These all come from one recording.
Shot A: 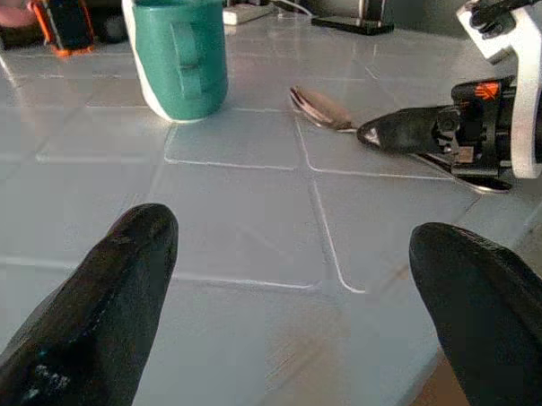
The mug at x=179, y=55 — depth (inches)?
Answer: 11.0 inches
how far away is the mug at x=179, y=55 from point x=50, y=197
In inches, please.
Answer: 5.5 inches
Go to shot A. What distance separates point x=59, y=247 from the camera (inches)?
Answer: 7.8 inches
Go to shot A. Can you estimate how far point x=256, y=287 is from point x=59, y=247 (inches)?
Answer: 4.4 inches
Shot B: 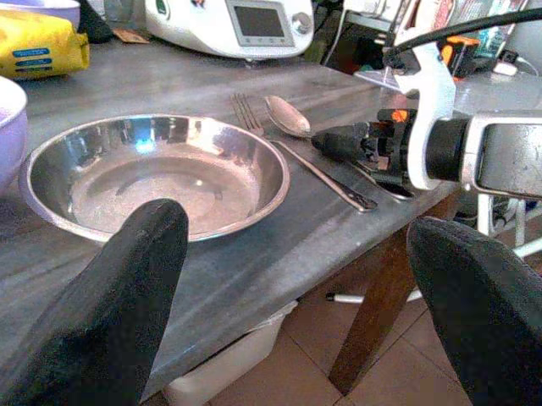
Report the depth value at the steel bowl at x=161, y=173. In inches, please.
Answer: 10.0 inches
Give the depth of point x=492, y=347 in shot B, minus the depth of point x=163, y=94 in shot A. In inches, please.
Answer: -9.1 inches
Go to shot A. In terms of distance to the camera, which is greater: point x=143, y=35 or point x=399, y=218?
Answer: point x=143, y=35
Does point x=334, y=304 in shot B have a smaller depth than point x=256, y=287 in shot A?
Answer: no
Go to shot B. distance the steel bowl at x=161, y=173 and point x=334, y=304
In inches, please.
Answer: 36.9 inches
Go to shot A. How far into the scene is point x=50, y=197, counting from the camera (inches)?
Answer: 9.3 inches
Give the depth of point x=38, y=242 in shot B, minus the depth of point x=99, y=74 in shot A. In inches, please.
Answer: -10.6 inches
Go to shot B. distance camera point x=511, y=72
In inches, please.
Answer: 36.4 inches
